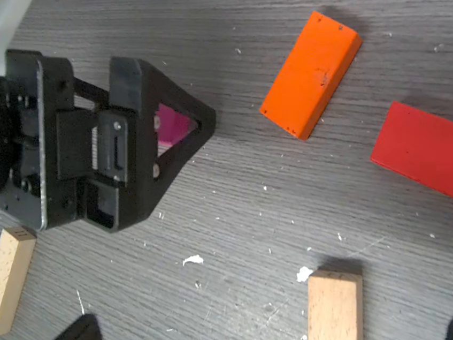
Does a 2 cm opening suffice to grasp the orange block @ 329,43 across its width? (yes/no) no
how long the orange block @ 329,43 in real life 5.9 cm
The red block @ 450,157 is how far from the camera? 15.8 cm
What distance separates the orange block @ 329,43 from the camera? 19.0 cm
